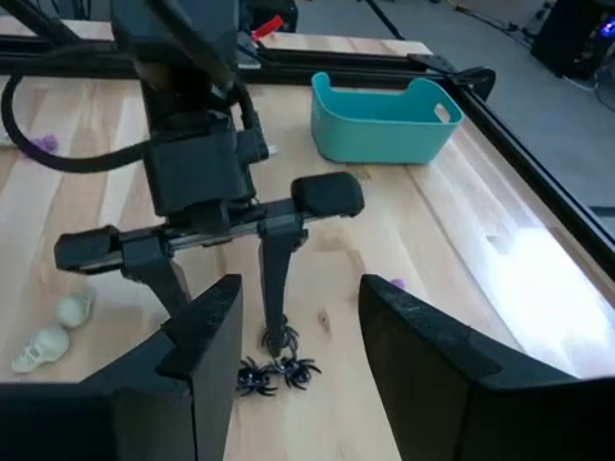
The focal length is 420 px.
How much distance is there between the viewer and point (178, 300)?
24.6 centimetres

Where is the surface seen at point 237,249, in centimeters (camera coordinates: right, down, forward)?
(-5.8, 1.5, 34.3)

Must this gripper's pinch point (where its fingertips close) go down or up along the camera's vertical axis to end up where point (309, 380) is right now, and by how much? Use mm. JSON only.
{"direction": "down", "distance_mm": 80}

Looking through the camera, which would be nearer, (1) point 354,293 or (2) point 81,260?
(2) point 81,260

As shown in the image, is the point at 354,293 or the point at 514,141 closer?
the point at 354,293

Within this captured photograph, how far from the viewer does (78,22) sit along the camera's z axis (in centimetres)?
61.0

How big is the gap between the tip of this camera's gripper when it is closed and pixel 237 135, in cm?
11.5

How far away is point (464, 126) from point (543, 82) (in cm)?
297.5

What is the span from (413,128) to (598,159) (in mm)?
2424

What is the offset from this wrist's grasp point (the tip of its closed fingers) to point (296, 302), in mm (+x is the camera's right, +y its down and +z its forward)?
(-10, 36, 205)

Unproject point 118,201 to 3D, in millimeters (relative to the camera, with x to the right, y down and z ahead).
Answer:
(-167, -26, 356)

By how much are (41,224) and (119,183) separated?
0.250 ft

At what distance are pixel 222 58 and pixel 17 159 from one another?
295 mm

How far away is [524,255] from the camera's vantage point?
1.308ft

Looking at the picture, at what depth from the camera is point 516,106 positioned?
2.68 m

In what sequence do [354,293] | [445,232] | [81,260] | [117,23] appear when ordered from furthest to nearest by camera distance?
[445,232] > [354,293] > [81,260] > [117,23]

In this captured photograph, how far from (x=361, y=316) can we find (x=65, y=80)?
53.0 centimetres

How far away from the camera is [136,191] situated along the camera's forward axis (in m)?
0.37

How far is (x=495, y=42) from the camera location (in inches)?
136.72

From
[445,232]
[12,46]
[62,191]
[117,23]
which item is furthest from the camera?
[12,46]

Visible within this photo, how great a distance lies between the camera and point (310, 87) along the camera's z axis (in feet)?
1.86

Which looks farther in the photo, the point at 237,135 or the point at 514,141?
the point at 514,141

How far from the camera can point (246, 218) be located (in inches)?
9.69

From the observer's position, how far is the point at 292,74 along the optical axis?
55.7cm

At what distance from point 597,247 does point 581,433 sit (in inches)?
17.24

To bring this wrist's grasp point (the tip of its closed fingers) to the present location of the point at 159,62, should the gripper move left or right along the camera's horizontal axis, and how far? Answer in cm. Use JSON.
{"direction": "left", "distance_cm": 7.2}

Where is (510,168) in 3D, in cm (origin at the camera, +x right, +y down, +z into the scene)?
(23.4, -7.2, 50.3)
